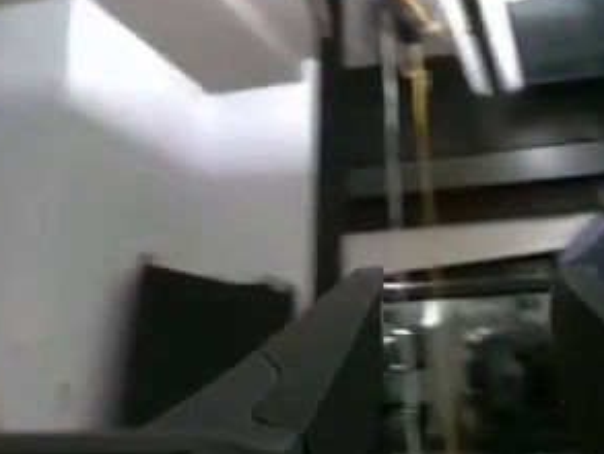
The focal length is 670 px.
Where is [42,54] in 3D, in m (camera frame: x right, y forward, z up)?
(-1.297, 3.574, 0.879)

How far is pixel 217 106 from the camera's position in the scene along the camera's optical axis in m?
4.38

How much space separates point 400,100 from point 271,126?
881mm

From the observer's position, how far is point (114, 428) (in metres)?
3.30

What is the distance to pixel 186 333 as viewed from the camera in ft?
11.96

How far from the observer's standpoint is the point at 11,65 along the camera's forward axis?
362.6 centimetres

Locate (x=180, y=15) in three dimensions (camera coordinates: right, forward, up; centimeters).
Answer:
(-67.1, 383.8, 119.2)

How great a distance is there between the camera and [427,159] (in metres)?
4.14

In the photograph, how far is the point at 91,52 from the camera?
12.129 ft

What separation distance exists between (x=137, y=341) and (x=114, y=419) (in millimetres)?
366

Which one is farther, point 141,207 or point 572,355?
point 141,207

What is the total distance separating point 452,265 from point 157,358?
172.0cm

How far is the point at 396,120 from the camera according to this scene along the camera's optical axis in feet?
14.06

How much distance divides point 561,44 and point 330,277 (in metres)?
2.86

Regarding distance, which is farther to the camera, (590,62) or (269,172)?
(269,172)

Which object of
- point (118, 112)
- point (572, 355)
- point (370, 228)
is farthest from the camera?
point (370, 228)

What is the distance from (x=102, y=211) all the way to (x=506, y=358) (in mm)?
2269

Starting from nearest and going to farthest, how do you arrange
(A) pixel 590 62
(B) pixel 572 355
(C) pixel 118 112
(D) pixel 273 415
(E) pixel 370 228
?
(D) pixel 273 415 → (B) pixel 572 355 → (A) pixel 590 62 → (C) pixel 118 112 → (E) pixel 370 228

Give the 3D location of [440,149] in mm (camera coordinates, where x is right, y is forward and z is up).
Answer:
(873, 4120, 486)

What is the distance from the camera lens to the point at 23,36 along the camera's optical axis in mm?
3652

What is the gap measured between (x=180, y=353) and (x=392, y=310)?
47.63 inches

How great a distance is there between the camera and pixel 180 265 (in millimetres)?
3876
